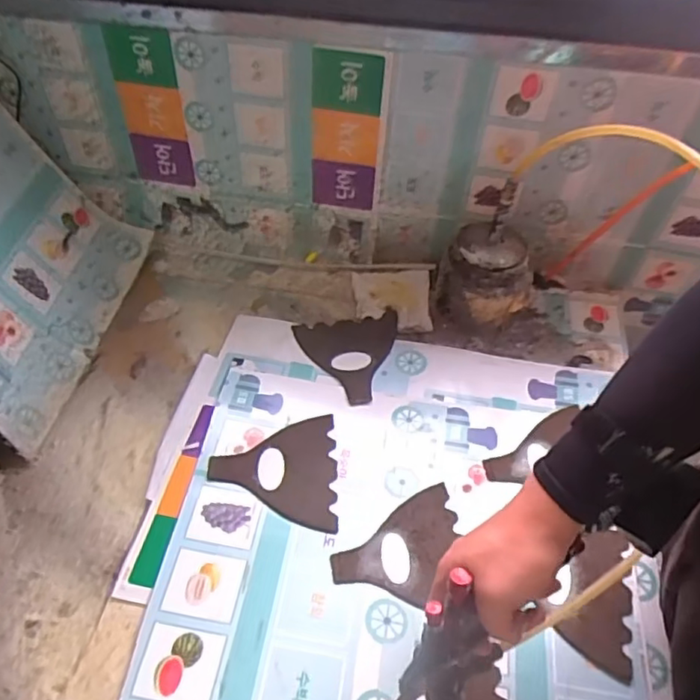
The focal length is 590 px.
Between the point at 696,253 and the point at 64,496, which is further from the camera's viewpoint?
the point at 696,253

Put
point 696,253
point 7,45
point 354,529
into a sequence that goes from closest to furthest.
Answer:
point 354,529 < point 7,45 < point 696,253

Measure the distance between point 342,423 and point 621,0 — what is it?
0.50m

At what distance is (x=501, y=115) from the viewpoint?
0.68m

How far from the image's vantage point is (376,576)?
0.58m

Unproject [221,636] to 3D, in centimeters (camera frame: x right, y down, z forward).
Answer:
(-11.6, 25.9, 53.6)

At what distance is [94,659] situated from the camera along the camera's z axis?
0.52 m

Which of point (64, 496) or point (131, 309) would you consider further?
point (131, 309)

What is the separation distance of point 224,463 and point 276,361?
0.15 m

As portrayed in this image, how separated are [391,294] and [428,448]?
0.23 m

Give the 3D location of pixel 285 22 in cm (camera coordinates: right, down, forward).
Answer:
(-6.8, -34.4, 62.5)

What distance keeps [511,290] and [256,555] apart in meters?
0.42

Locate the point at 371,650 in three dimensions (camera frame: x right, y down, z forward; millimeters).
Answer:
(19, 272, 538)

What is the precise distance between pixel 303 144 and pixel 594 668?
639 mm

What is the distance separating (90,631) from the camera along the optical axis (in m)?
0.54

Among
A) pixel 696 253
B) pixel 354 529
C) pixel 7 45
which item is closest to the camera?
pixel 354 529

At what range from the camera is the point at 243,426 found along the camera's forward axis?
0.67 m

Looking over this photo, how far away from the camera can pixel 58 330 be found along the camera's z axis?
70.3cm

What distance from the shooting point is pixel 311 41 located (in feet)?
2.08

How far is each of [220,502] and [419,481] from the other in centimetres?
21.2

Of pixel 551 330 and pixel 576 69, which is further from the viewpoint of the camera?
pixel 551 330

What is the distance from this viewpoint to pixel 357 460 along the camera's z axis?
2.165 feet

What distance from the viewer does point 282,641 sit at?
53.7 centimetres
